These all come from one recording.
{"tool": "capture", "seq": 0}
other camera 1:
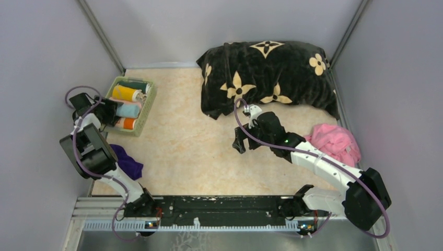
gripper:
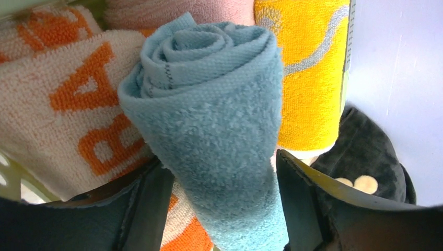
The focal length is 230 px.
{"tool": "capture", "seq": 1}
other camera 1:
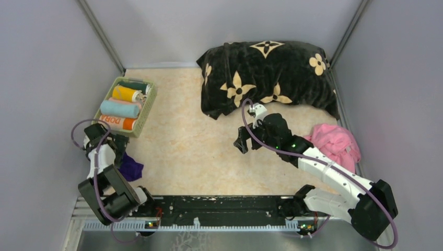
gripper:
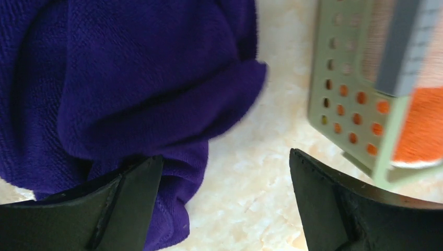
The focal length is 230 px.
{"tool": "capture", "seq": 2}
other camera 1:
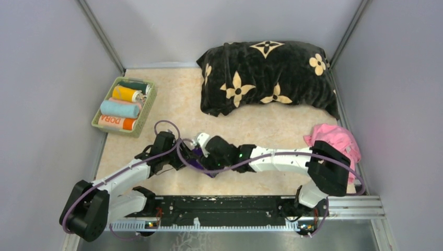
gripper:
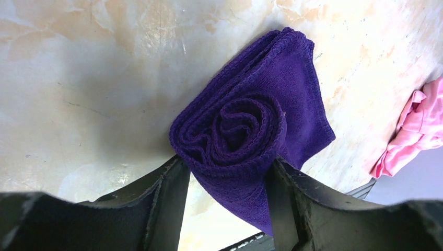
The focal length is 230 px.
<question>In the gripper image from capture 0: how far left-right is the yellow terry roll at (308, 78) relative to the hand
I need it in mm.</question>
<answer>59 mm to the right</answer>
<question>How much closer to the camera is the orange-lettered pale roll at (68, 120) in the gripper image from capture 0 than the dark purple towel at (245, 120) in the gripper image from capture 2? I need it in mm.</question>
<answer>44 mm</answer>
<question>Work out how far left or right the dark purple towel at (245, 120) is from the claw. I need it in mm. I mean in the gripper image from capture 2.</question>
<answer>11 mm to the right</answer>
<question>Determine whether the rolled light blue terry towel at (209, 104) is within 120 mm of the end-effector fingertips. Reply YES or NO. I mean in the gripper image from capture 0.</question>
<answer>YES</answer>
